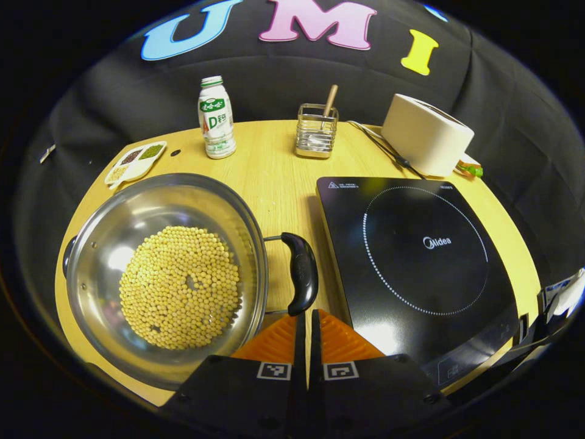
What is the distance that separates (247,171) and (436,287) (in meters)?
0.36

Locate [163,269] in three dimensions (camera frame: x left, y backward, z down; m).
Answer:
(0.162, -0.197, 0.069)

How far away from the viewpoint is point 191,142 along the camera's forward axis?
0.43 metres

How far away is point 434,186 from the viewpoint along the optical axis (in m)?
0.25

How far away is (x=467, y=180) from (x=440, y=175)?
131 mm

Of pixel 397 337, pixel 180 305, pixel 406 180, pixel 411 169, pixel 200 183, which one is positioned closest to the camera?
pixel 397 337

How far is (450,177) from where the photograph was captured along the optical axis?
34.4 cm

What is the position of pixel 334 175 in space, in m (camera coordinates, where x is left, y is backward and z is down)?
(-0.076, -0.346, -0.093)

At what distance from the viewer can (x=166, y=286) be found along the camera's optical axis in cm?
18.4

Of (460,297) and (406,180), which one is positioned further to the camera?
(406,180)

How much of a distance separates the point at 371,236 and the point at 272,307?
138mm

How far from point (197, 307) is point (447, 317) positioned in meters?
0.27

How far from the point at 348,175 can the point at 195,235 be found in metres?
0.28

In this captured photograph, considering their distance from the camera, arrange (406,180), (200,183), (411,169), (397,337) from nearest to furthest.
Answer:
(397,337) < (200,183) < (406,180) < (411,169)

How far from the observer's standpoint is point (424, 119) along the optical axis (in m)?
0.28

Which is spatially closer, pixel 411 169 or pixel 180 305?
pixel 180 305

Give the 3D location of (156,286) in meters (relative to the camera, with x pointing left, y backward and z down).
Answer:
(0.167, -0.182, 0.090)

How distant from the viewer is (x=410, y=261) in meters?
0.17

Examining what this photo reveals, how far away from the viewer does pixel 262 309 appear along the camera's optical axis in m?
0.13

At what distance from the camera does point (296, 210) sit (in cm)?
28.7

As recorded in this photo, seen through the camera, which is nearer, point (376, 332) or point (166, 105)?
point (376, 332)

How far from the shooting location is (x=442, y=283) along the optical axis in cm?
15.1
